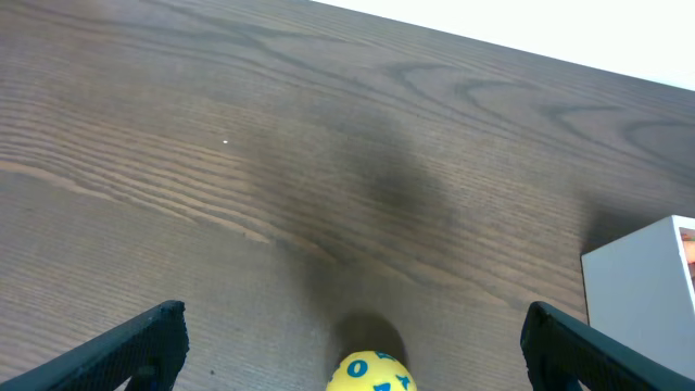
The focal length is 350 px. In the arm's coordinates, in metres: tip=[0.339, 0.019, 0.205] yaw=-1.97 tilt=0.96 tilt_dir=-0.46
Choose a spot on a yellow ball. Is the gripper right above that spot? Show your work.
Yellow ball: pixel (370, 370)
Where the gripper would land: (324, 364)
Error right in the picture ≈ 0.030 m
Error up in the picture ≈ -0.006 m
Picture right, in the arm's axes = (cos(yaw), sin(yaw)) = (cos(-1.97), sin(-1.97)) = (-0.389, -0.921)
Picture up, in the arm's axes = (-sin(yaw), cos(yaw)) = (0.921, -0.389)
Move = error right × picture right + error up × picture up = 0.030 × (-0.389, -0.921) + (-0.006) × (0.921, -0.389) = (-0.017, -0.025) m
New position = tip + move = (0.339, 0.019) + (-0.017, -0.025) = (0.322, -0.006) m
Length of the move = √((-0.017)² + (-0.025)²) = 0.030 m
Lined up (within 0.02 m)? 0.030 ≥ 0.02, so no
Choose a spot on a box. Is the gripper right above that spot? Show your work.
Box: pixel (637, 275)
Where the gripper would land: (324, 364)
Error right in the picture ≈ 0.243 m
Error up in the picture ≈ 0.065 m
Picture right, in the arm's axes = (cos(yaw), sin(yaw)) = (cos(-1.97), sin(-1.97)) = (-0.389, -0.921)
Picture up, in the arm's axes = (-sin(yaw), cos(yaw)) = (0.921, -0.389)
Move = error right × picture right + error up × picture up = 0.243 × (-0.389, -0.921) + 0.065 × (0.921, -0.389) = (-0.035, -0.249) m
New position = tip + move = (0.339, 0.019) + (-0.035, -0.249) = (0.304, -0.230) m
Length of the move = √((-0.035)² + (-0.249)²) = 0.251 m
Lined up (within 0.02 m)? 0.251 ≥ 0.02, so no
